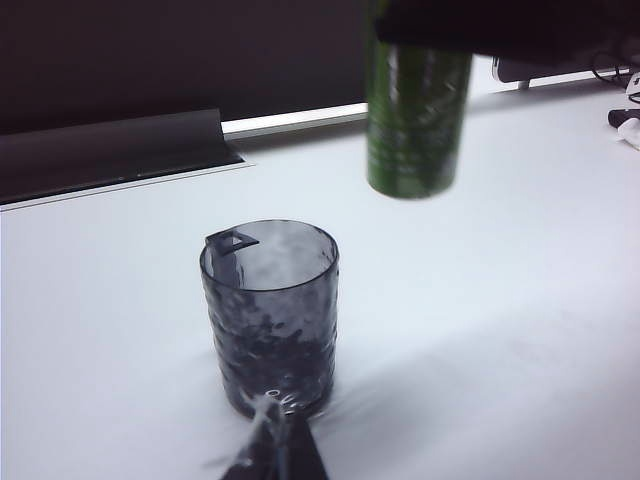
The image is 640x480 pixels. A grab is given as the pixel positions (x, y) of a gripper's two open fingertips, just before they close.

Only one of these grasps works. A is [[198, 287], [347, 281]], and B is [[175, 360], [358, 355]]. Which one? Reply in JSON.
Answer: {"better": "A", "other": "slips"}

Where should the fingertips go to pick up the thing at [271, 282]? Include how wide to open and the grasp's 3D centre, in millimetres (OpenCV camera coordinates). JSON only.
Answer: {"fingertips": [[194, 298], [347, 283]], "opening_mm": 90, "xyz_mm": [-33, 29, 268]}

